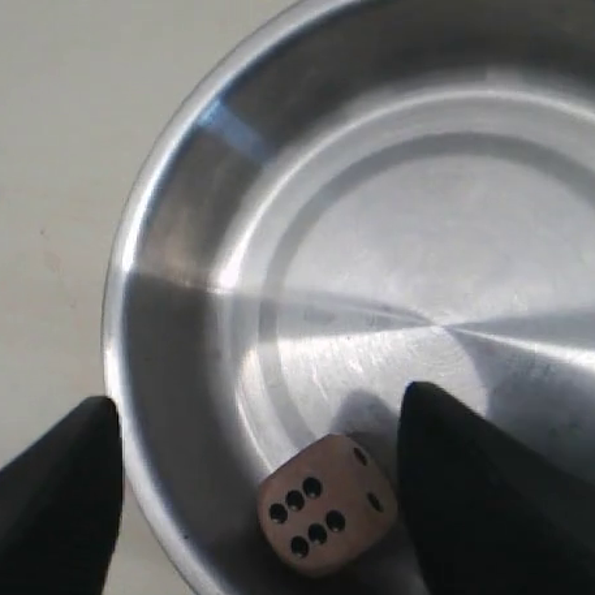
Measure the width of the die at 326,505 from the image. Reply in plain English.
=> Close to 3.6 centimetres.
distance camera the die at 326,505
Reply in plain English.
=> About 16.5 centimetres from the camera.
